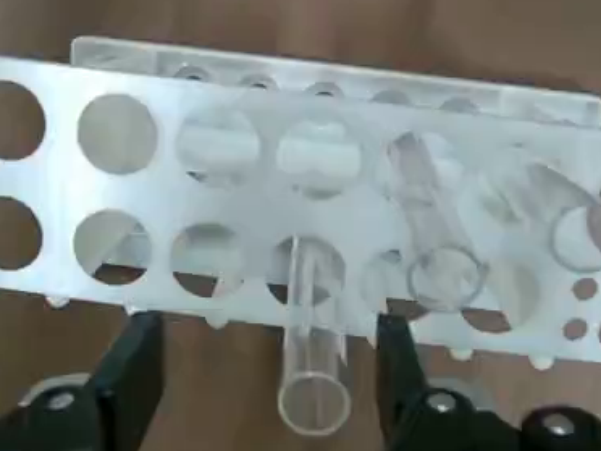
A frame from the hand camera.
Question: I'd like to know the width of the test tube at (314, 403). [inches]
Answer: Roughly 0.6 inches

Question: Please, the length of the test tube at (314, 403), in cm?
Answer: Roughly 5.1 centimetres

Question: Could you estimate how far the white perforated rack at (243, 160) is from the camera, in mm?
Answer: Roughly 175 millimetres

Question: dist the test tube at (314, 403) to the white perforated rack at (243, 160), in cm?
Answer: Roughly 6.5 centimetres

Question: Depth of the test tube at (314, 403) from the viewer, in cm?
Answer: Roughly 14.7 centimetres

